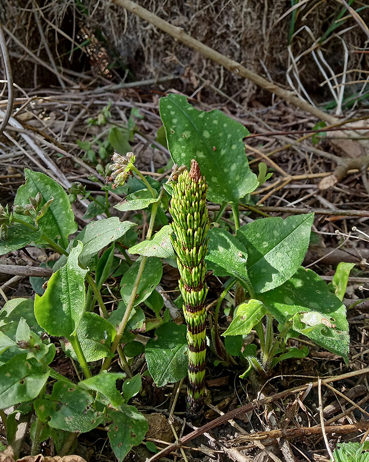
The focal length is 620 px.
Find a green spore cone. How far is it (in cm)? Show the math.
Location: (193, 272)
Edges: (191, 161), (198, 416)
Apparent size = sqrt((198 - 191)^2 + (416 - 161)^2) = 255 px
Actual size: about 18.2 cm
Distance from the camera = focal length * actual size / apparent size = 620 * 18.2 / 255 = 44.3 cm
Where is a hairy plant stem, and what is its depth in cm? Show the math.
Location: (137, 280)
Edges: (105, 369), (162, 191)
Apparent size = sqrt((162 - 105)^2 + (369 - 191)^2) = 187 px
Actual size: about 15.0 cm
Distance from the camera = focal length * actual size / apparent size = 620 * 15.0 / 187 = 49.7 cm
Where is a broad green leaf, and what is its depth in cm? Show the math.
Location: (209, 147)
Edges: (166, 97), (248, 192)
Apparent size = sqrt((248 - 166)^2 + (192 - 97)^2) = 125 px
Actual size: about 11.2 cm
Distance from the camera = focal length * actual size / apparent size = 620 * 11.2 / 125 = 55.6 cm
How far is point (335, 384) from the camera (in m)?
0.55
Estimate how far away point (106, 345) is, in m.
0.49
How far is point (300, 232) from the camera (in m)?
0.50
